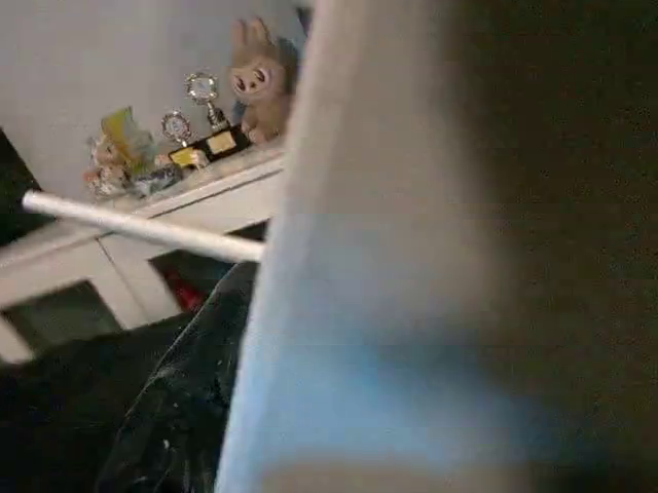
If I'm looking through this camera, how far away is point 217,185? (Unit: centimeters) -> approx. 51.8 cm
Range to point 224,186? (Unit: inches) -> approx. 20.3 in
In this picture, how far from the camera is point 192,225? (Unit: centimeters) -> approx. 54.5 cm
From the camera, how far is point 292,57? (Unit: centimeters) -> approx. 72.7 cm
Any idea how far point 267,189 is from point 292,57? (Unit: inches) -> approx. 13.9 in
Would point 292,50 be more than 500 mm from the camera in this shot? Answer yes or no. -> yes
